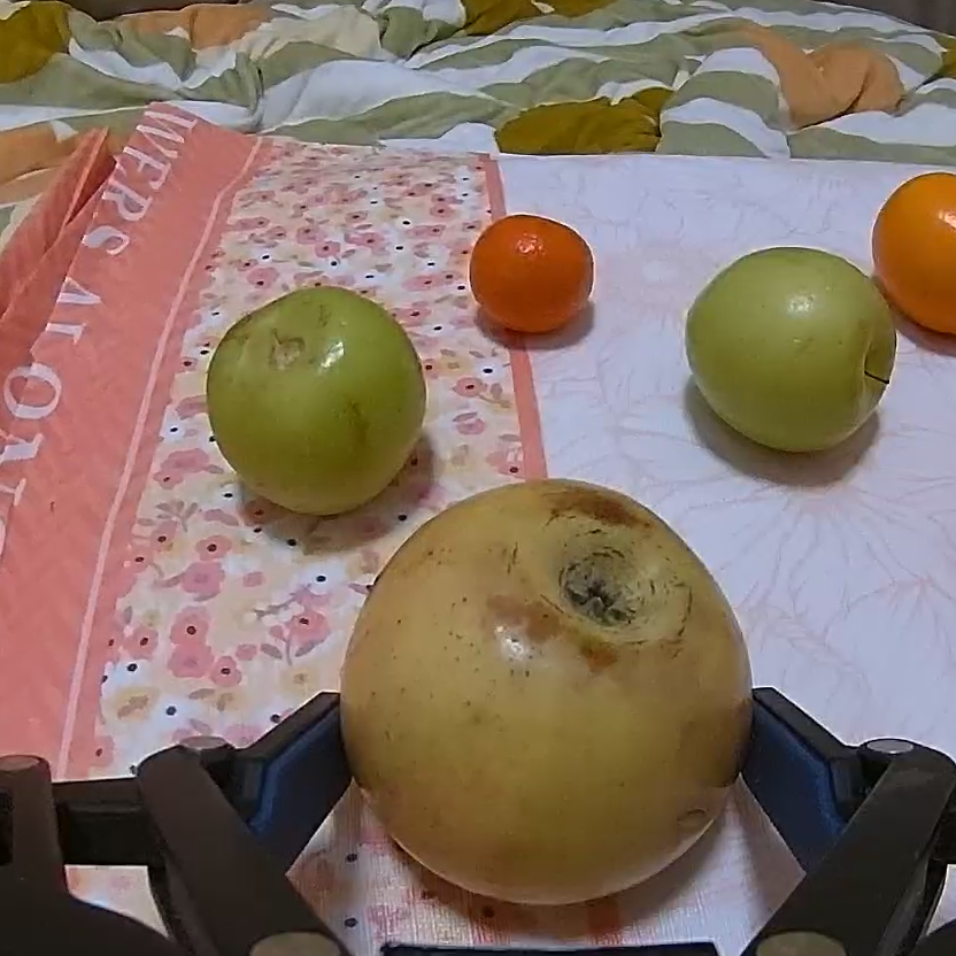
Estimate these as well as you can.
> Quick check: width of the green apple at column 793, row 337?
52mm
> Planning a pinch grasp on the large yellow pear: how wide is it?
63mm
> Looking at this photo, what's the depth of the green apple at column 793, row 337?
196mm
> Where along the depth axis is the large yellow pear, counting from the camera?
113mm
